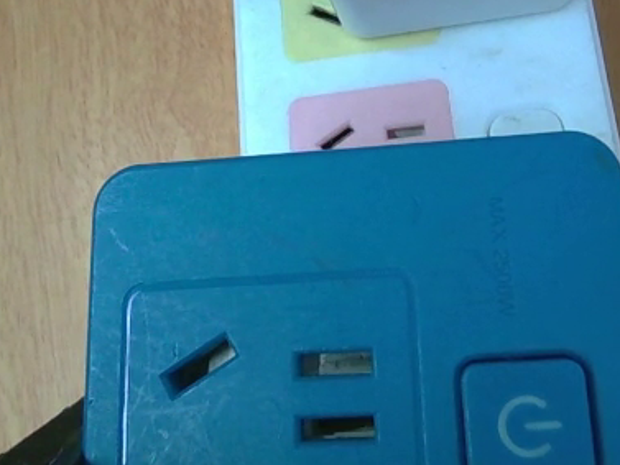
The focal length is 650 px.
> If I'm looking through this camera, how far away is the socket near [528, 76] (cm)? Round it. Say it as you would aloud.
thirteen centimetres
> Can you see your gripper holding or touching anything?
No gripper fingers are clearly visible, so it can't be seen holding or touching anything.
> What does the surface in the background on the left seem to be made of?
Wood or wood-look laminate
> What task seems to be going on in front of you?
It looks like you are working with a blue plug-in device near a power strip, perhaps to plug it in or press its button.
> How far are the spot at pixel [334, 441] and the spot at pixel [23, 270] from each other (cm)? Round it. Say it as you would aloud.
fourteen centimetres
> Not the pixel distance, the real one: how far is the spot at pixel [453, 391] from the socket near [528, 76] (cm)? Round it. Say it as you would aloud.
eight centimetres
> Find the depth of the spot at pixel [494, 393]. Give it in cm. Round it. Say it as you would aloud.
six centimetres
